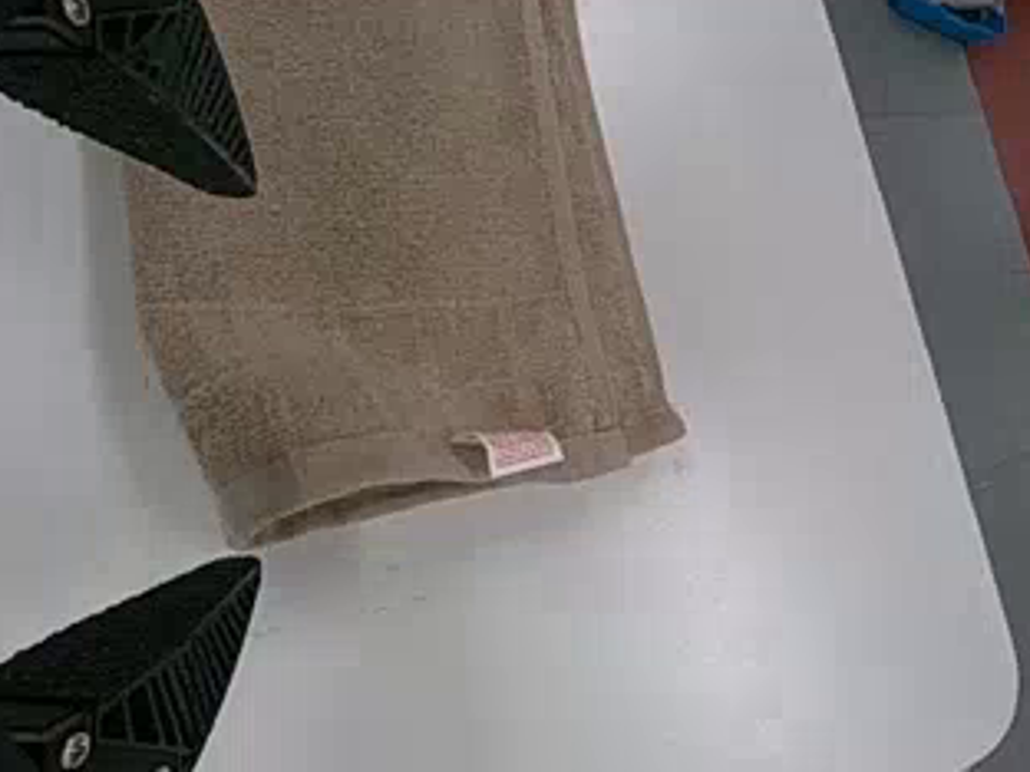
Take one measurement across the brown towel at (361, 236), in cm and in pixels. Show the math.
Real size ≈ 17.4 cm
Endpoints: (135, 283), (611, 185)
Apparent size = √((611 − 135)² + (283 − 185)²) = 486 px
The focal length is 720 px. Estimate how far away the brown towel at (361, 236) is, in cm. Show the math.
Depth = focal length × real size / apparent size = 720 × 17.4 / 486 = 25.8 cm
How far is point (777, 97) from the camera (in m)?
0.344
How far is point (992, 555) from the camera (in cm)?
149.6
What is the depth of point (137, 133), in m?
0.142
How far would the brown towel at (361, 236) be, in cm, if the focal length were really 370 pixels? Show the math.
Depth = focal length × real size / apparent size = 370 × 17.4 / 486 = 13.2 cm
